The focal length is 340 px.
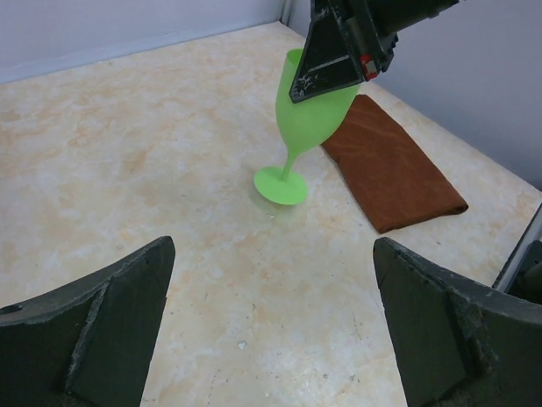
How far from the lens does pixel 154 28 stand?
2.234ft

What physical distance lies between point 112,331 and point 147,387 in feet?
0.854

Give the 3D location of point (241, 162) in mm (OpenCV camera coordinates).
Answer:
(-44, -61, 513)

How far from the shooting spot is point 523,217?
0.556 meters

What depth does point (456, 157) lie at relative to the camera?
0.631 m

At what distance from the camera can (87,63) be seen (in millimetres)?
602

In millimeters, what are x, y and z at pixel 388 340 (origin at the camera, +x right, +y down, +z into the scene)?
(131, 153, 380)

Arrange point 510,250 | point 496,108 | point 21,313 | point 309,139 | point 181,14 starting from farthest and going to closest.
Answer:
point 181,14 > point 496,108 > point 510,250 > point 309,139 > point 21,313

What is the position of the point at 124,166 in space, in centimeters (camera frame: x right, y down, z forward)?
(-19.9, -5.1, 46.6)

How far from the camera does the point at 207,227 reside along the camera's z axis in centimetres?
42.9

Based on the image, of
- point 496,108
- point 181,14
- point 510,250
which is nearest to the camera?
point 510,250

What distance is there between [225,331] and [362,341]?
0.150 meters

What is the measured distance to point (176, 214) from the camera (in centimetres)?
43.3

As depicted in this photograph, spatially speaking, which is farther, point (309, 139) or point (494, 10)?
point (494, 10)

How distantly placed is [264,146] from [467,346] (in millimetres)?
488

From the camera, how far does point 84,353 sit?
0.265ft

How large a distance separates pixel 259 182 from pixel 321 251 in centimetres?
12.1

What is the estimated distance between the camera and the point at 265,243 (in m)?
0.431

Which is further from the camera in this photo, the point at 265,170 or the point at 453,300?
the point at 265,170

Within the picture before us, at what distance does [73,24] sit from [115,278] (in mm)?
645

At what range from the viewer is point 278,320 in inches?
14.63

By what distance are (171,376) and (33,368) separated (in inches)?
11.38

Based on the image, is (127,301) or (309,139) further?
(309,139)
